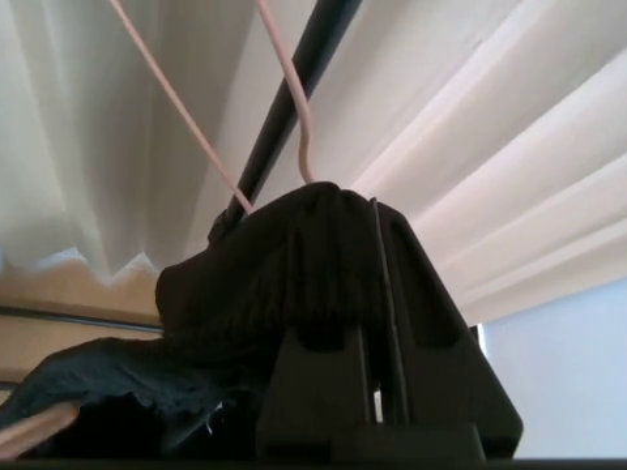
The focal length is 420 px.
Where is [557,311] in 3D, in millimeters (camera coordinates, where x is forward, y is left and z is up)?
(1154, -680, -214)

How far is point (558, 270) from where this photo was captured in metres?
1.038

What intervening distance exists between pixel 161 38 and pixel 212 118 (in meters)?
0.111

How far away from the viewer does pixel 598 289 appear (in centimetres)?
105.3

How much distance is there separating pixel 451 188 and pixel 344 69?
271mm

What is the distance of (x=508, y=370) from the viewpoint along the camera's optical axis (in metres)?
1.266

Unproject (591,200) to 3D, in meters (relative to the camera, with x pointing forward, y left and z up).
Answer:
(0.726, -0.489, 0.061)

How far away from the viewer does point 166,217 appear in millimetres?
887

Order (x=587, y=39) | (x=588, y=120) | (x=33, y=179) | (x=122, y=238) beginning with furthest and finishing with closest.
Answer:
(x=122, y=238) → (x=33, y=179) → (x=588, y=120) → (x=587, y=39)

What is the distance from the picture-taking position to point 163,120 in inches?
26.11

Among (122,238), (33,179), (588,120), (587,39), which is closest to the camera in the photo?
(587,39)

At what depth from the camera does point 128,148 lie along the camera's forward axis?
0.709 m

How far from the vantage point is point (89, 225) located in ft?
2.764

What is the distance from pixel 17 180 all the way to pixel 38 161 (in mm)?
60

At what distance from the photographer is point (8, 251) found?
964 mm

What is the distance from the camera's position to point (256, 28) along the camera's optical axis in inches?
17.65

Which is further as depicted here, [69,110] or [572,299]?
[572,299]

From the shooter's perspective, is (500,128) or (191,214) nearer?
(500,128)

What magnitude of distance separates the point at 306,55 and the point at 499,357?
52.33 inches

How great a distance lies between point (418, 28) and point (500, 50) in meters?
0.097

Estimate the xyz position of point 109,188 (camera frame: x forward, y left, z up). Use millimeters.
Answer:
(765, 362, 82)

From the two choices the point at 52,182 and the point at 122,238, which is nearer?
the point at 52,182

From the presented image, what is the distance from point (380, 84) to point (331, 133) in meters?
0.125
